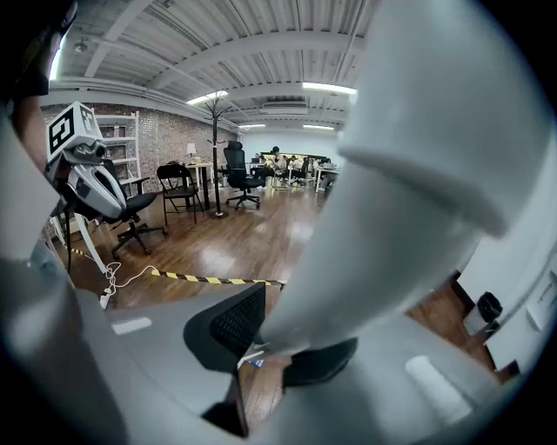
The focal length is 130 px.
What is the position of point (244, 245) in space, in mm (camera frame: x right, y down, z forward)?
(-308, 259, 1276)

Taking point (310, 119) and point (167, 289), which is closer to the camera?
point (167, 289)

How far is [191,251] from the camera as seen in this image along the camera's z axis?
3.635 feet

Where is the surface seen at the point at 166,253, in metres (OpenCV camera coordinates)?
(-1.033, 0.324, 1.026)

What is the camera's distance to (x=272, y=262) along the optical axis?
1.072 metres

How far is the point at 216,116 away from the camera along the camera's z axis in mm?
1341

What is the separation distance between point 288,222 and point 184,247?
4.251 feet

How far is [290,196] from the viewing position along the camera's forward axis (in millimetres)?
3187

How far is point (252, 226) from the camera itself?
1655 mm

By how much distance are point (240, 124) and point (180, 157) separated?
305.8 cm

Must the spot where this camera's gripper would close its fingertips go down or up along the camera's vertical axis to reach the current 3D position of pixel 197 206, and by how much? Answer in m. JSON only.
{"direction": "up", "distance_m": 0.294}

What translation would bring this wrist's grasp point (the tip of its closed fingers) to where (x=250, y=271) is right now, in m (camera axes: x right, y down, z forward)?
(-0.185, 0.350, 0.860)

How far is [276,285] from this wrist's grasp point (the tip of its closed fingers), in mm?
860

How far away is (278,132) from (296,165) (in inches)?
66.66

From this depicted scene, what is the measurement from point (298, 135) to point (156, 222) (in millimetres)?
5579

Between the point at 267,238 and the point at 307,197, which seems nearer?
the point at 267,238

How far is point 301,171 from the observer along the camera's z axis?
495.4cm

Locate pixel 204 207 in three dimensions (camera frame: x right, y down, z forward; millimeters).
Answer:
(-1242, -218, 2167)

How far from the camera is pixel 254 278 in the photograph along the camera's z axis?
0.907 m

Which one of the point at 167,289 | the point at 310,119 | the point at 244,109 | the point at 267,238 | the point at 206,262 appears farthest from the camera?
the point at 310,119

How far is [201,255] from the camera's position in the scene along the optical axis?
1.081 meters

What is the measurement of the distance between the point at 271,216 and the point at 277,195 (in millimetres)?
1432

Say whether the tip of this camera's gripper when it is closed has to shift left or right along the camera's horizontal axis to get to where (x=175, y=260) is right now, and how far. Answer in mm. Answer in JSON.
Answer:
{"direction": "left", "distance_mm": 870}

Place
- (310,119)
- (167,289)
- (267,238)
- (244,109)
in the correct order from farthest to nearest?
(310,119), (244,109), (267,238), (167,289)

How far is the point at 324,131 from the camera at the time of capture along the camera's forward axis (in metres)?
4.703

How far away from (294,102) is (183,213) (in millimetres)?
4390
